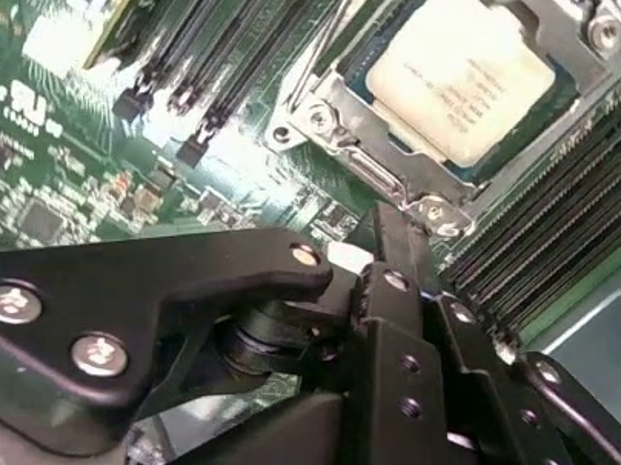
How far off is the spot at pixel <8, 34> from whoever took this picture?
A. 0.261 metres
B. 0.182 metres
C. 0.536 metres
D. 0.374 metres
B
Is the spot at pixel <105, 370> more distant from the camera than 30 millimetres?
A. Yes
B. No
A
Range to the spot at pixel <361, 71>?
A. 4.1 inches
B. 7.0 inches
B
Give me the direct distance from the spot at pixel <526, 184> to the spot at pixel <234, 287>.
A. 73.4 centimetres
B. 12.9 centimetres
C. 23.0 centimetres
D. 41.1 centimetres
B
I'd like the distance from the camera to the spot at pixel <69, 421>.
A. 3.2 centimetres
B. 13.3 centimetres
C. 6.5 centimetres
C
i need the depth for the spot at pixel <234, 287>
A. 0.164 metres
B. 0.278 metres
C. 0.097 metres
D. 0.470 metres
C
